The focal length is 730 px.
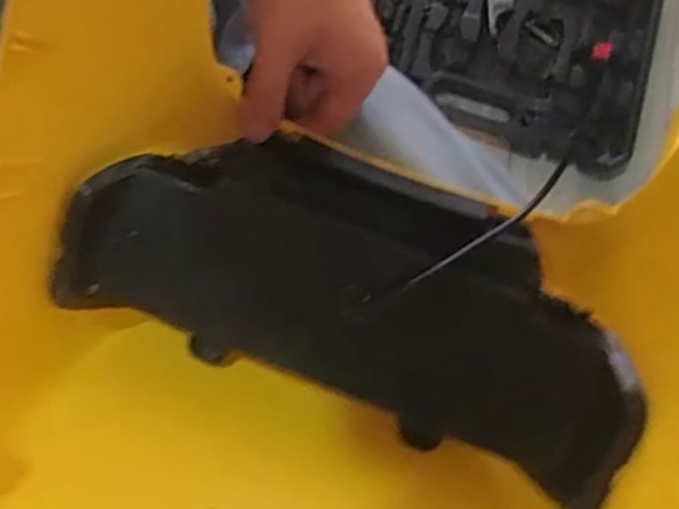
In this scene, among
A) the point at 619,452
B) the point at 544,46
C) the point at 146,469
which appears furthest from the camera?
the point at 544,46

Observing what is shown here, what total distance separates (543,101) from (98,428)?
0.684m

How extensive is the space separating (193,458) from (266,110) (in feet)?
0.623

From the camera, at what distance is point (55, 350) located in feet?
1.280

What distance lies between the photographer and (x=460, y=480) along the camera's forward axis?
1.348ft

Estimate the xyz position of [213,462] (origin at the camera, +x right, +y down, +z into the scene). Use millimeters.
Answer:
(-69, 109, 407)

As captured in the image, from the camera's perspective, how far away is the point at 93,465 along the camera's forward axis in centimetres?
38.2

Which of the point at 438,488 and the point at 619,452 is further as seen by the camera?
the point at 438,488

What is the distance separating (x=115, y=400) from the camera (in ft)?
1.306

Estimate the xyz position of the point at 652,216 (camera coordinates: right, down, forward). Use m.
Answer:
(0.151, -0.020, 0.365)

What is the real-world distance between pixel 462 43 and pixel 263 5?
0.578 metres

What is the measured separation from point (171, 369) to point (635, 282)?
0.248 metres

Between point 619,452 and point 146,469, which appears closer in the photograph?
point 619,452

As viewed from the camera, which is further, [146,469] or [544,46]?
[544,46]

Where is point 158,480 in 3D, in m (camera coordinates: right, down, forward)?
(-0.095, 0.115, 0.393)

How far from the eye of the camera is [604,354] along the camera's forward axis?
36.3cm

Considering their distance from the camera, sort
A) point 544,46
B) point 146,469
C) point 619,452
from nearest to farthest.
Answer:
point 619,452
point 146,469
point 544,46

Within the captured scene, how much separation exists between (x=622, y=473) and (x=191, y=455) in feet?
0.696

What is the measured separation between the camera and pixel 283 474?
41.2cm

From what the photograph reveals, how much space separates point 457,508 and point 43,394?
0.724 ft

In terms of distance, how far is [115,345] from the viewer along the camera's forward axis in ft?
1.342

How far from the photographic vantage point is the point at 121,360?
16.06 inches

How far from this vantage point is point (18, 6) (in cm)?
27.5
